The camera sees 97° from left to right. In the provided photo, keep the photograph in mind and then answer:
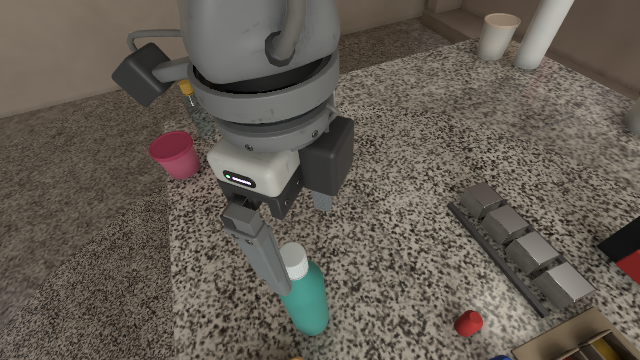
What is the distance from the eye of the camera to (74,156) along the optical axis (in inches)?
76.69

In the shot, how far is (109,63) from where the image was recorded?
2320mm

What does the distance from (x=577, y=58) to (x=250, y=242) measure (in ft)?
9.257

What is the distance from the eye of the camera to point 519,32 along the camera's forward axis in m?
2.371

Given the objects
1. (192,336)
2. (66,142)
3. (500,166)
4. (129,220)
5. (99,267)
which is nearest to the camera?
(192,336)

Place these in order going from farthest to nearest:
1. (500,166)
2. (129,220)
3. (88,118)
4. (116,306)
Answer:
(88,118)
(129,220)
(116,306)
(500,166)

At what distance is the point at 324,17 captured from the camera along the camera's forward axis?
101 mm

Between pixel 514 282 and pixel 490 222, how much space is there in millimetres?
105

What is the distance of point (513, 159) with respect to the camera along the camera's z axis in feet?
2.121

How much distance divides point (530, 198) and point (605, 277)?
16.9 centimetres

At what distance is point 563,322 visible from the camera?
1.400ft

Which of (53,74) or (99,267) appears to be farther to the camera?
(53,74)

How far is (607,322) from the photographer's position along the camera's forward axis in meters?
0.422

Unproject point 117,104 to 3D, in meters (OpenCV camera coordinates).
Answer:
(-1.661, -0.619, 2.333)

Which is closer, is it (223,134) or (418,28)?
(223,134)

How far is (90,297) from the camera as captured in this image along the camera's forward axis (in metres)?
1.304

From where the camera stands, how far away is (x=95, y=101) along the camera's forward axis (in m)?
2.384

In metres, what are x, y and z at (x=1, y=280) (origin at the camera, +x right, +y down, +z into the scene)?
(-1.554, 0.490, 1.388)

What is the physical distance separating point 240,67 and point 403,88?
838 millimetres

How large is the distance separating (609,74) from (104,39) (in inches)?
143.11

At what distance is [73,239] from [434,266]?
5.999ft

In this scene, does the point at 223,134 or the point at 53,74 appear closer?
the point at 223,134

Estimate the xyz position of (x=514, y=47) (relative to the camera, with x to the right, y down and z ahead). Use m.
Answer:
(0.662, -0.451, 0.968)
